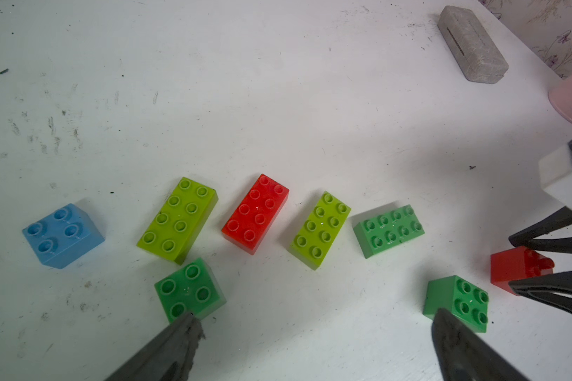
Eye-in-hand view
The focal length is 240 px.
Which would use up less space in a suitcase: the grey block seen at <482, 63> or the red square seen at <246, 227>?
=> the red square
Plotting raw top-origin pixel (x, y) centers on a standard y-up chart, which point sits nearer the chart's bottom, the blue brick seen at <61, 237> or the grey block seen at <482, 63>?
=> the grey block
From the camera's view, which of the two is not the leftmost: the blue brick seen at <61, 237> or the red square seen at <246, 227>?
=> the red square
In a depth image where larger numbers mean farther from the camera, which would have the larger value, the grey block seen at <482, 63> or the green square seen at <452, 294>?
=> the grey block
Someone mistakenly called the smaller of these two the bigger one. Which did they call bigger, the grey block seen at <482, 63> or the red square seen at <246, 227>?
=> the red square
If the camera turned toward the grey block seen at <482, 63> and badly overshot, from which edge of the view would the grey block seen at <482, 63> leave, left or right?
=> left
